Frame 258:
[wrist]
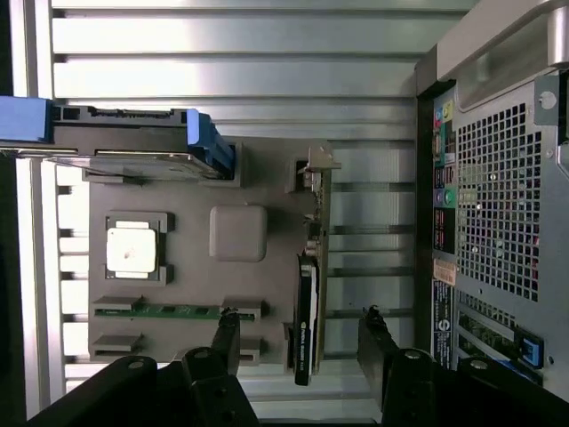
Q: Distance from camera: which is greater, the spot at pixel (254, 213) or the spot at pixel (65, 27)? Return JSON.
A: {"result": "spot at pixel (65, 27)"}
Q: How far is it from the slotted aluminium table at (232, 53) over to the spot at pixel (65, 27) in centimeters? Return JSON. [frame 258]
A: {"result_cm": 15.6}
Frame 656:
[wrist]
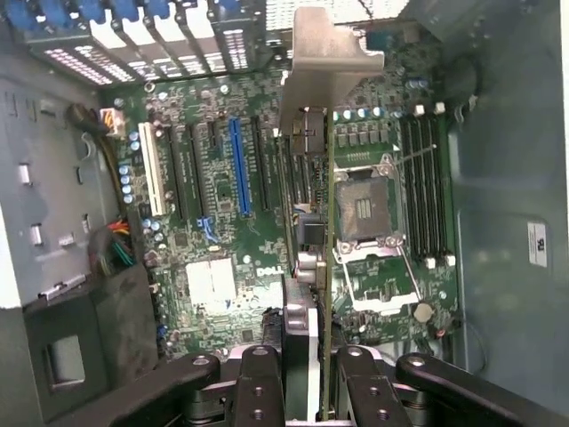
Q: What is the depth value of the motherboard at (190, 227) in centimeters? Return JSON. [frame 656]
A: {"result_cm": 34.1}
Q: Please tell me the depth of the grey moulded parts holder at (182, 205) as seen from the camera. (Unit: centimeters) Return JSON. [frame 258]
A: {"result_cm": 31.6}
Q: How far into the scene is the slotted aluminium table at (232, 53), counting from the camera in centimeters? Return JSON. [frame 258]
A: {"result_cm": 32.0}
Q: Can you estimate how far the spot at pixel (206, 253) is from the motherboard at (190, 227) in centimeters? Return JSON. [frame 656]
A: {"result_cm": 3.0}
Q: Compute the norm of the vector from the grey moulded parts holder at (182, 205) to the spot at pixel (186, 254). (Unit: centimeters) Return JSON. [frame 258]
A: {"result_cm": 4.5}
